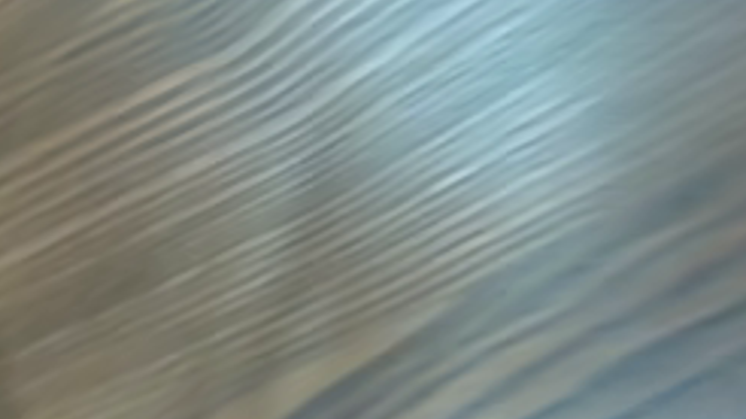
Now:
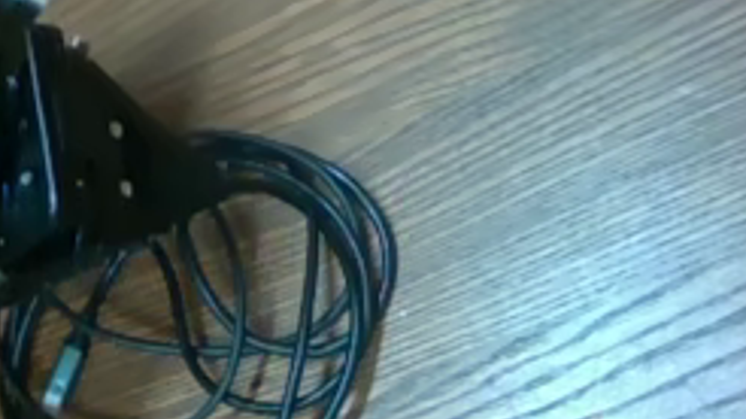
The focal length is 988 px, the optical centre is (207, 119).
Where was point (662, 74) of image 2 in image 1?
out of view
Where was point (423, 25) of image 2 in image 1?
out of view
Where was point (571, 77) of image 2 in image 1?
out of view
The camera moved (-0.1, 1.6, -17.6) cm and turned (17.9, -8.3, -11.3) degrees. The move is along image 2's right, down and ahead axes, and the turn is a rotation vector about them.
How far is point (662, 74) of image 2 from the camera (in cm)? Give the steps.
Match in image 1: out of view, so can't triangulate
Depth ≈ 34.6 cm
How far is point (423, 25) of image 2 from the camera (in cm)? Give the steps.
Match in image 1: out of view, so can't triangulate
Depth ≈ 39.5 cm
